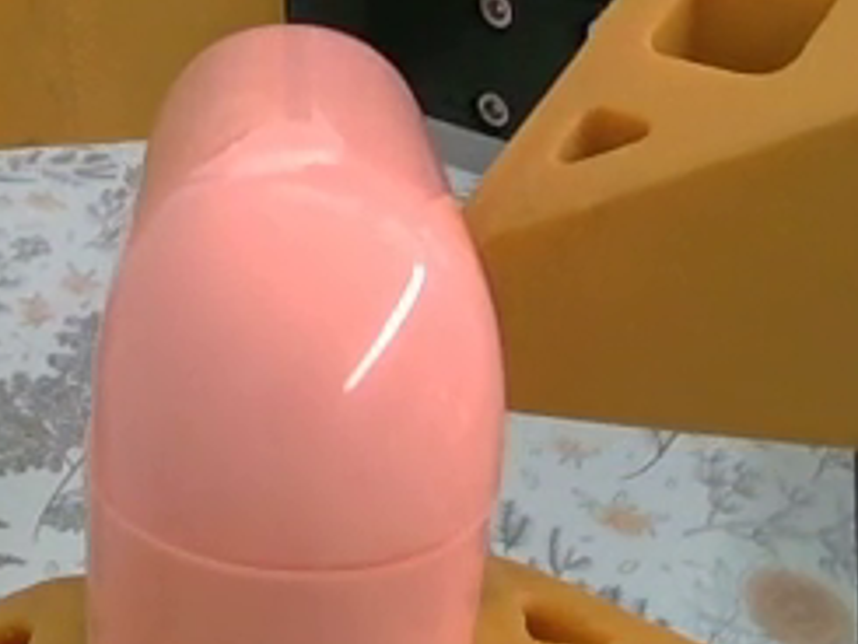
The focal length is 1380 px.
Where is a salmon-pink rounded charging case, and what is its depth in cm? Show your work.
Position in the image: (295, 442)
Edges: (88, 462), (492, 500)
Size in the image = sqrt((492 - 88)^2 + (500 - 462)^2) = 406 px
Physical size ≈ 2.0 cm
Distance from the camera = focal length * physical size / size in the image = 1380 * 2.0 / 406 = 6.8 cm
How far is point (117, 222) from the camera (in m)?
0.651
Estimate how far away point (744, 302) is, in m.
0.097
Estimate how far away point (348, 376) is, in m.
0.063
